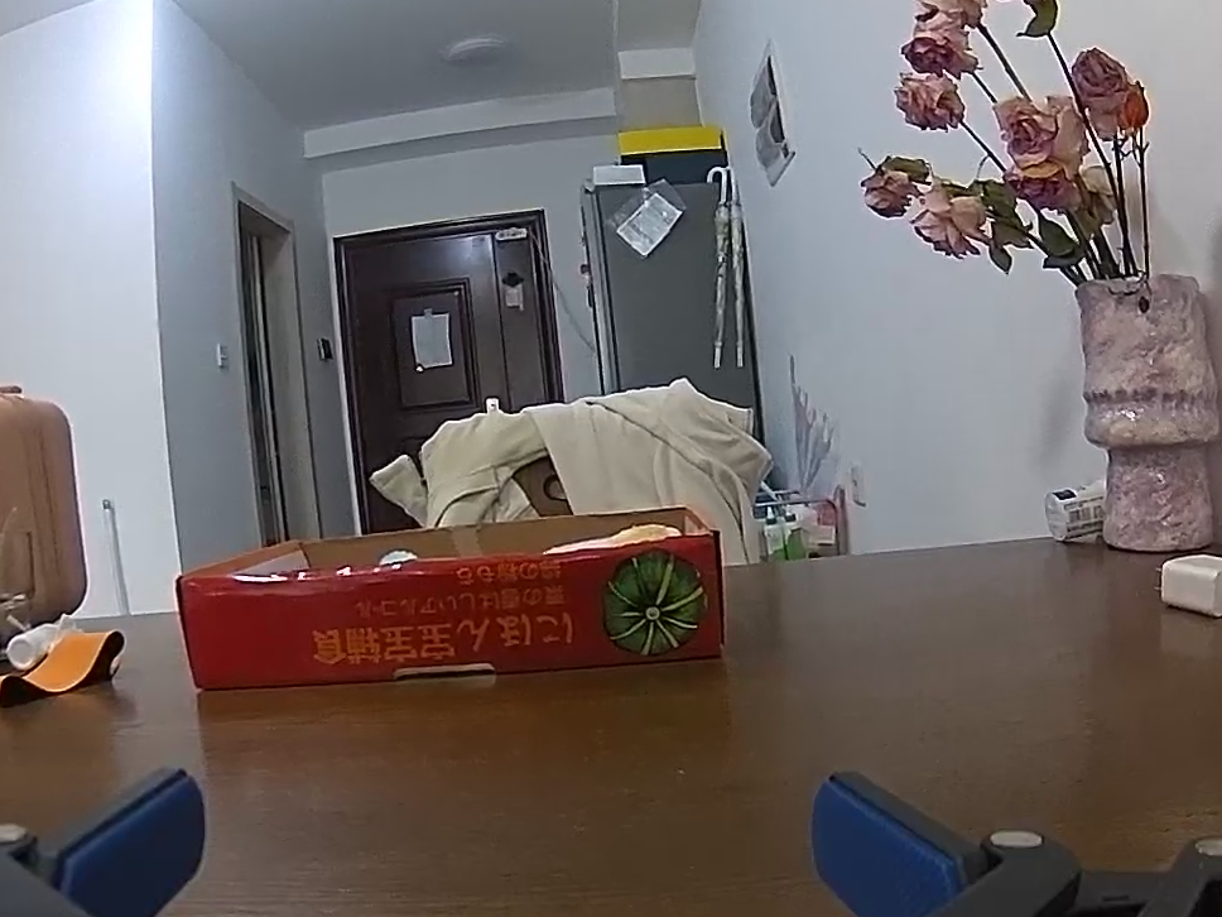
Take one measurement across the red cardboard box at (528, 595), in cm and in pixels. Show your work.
Actual span ≈ 32.2 cm
Edges: (181, 621), (720, 582)
Span in the image = √((720 - 181)² + (621 - 582)²) = 540 px
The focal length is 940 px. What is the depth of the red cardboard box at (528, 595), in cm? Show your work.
Distance from the camera = focal length · actual span / span in the image = 940 · 32.2 / 540 = 56.1 cm
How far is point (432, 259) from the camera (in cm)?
500.3
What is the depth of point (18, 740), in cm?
47.2
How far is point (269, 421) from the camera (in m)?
4.207
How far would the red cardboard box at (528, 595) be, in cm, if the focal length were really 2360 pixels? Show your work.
Distance from the camera = focal length · actual span / span in the image = 2360 · 32.2 / 540 = 140.7 cm
